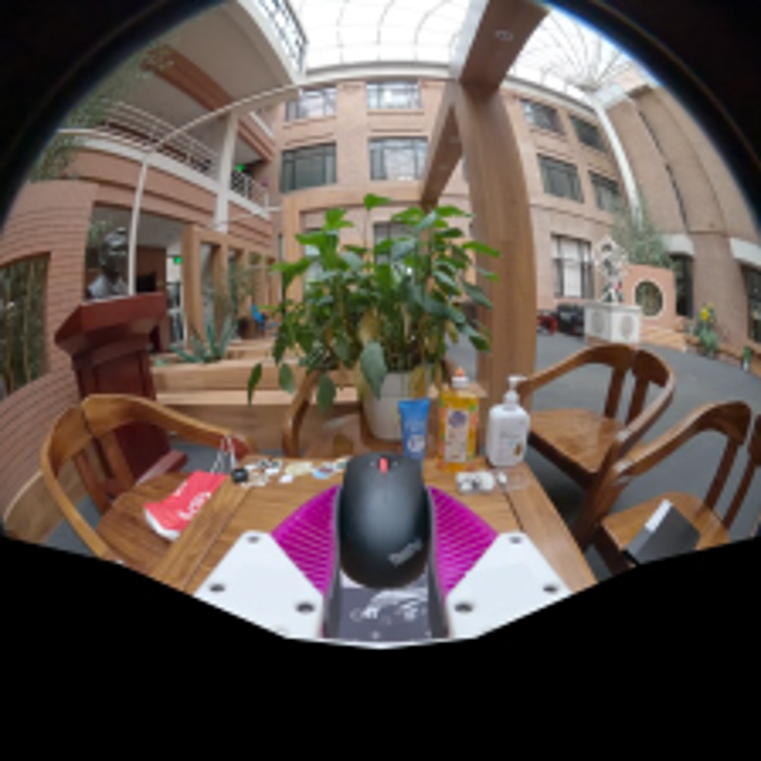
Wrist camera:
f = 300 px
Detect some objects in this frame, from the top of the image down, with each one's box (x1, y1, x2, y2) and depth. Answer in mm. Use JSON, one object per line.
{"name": "wooden chair", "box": [516, 343, 676, 550], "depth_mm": 934}
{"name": "yellow liquid bottle", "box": [438, 370, 479, 472], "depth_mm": 575}
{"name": "white pump bottle", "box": [486, 377, 530, 465], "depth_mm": 578}
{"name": "blue tube", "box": [397, 397, 431, 459], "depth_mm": 589}
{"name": "red bag", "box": [143, 438, 234, 540], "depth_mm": 560}

